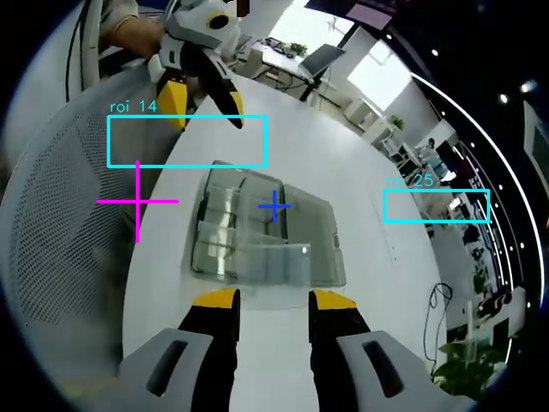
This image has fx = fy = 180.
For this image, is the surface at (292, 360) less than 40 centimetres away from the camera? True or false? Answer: True.
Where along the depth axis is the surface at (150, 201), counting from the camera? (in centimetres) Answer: 21.7 centimetres from the camera.
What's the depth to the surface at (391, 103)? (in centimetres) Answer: That's 374.3 centimetres.
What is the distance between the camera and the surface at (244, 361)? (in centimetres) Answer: The depth is 16.5 centimetres.
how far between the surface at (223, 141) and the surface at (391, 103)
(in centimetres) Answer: About 565.2 centimetres, straight-line.
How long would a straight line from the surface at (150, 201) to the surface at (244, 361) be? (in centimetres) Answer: That's roughly 25.2 centimetres.
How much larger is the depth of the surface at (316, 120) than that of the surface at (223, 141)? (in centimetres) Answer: I'd say 33.2 centimetres.
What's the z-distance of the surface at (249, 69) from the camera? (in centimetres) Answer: Roughly 197.3 centimetres from the viewpoint.
